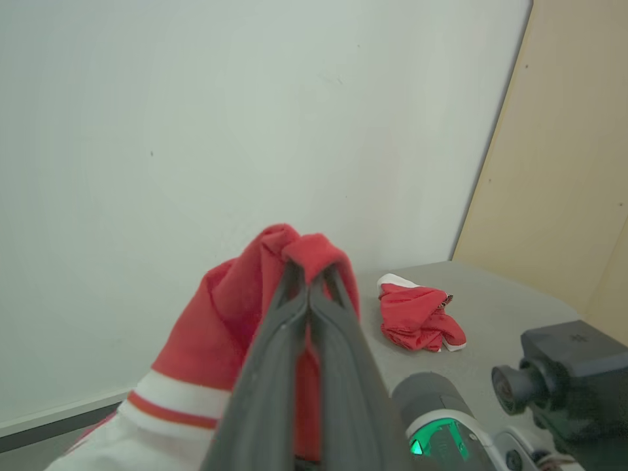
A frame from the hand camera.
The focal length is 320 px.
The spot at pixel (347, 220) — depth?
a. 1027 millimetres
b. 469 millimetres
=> a.
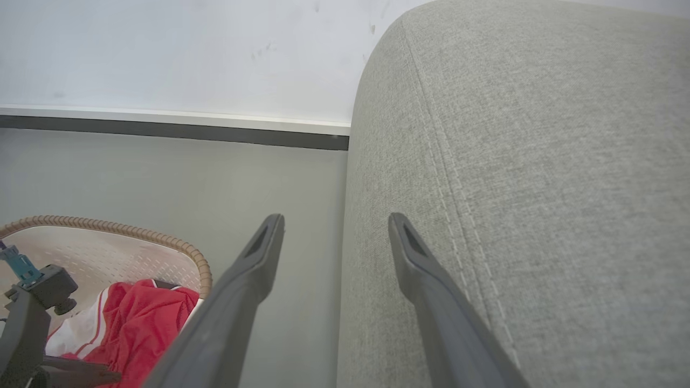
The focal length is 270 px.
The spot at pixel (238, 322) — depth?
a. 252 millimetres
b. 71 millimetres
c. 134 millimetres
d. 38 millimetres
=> b.
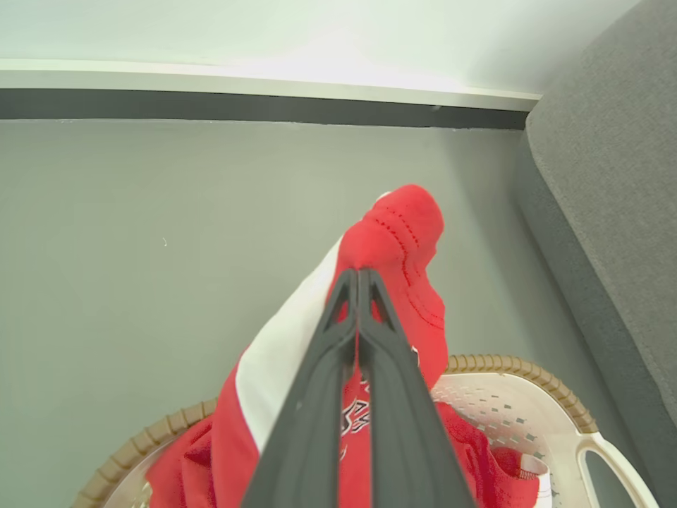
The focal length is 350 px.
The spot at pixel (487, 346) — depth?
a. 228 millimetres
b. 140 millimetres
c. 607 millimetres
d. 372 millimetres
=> d.
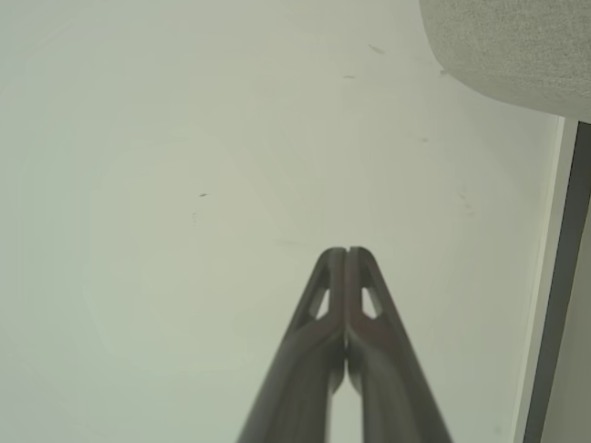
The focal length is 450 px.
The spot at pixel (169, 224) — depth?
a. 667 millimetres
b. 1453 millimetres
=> a.
